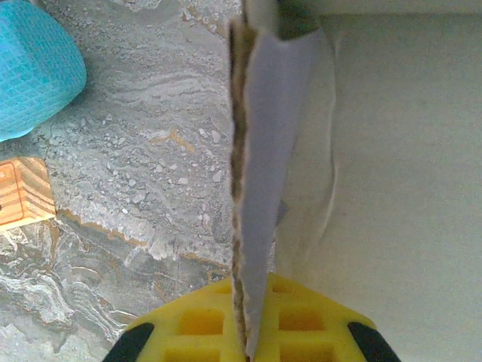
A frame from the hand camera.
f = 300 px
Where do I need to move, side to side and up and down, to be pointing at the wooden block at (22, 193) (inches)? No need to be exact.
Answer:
4 left, then 0 up
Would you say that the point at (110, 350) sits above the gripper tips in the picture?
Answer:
no
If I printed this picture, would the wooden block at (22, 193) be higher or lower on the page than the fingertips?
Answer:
higher
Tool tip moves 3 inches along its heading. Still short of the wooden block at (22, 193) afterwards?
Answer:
no
